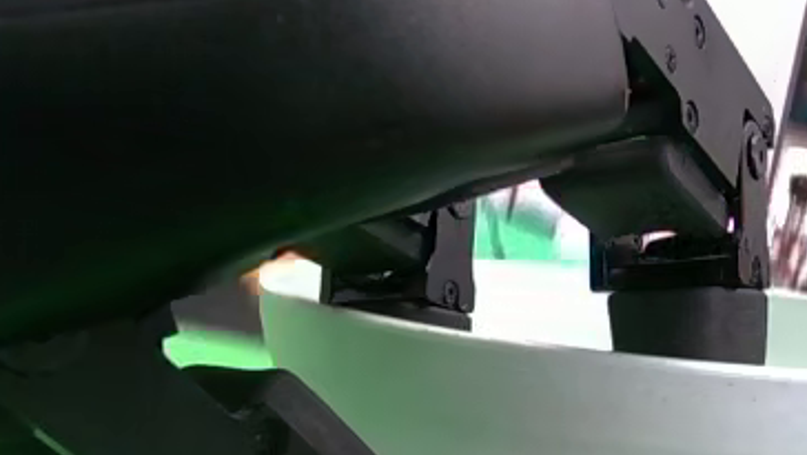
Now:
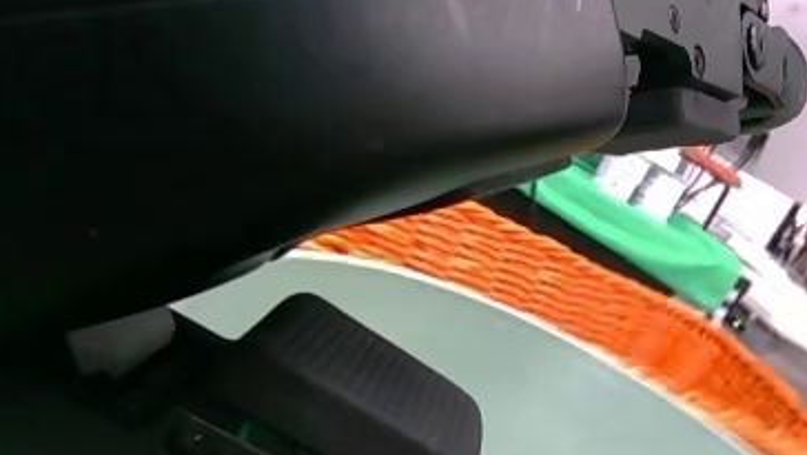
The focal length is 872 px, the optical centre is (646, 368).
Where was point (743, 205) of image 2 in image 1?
hidden
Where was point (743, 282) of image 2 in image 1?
hidden
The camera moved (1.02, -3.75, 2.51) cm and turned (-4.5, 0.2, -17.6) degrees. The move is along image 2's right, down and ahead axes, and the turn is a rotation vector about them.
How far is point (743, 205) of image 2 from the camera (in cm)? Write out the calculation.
Same point in image 1: hidden, so can't triangulate
Depth by eye ≈ 241.8 cm
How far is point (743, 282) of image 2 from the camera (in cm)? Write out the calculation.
Same point in image 1: hidden, so can't triangulate
Depth by eye ≈ 108.7 cm
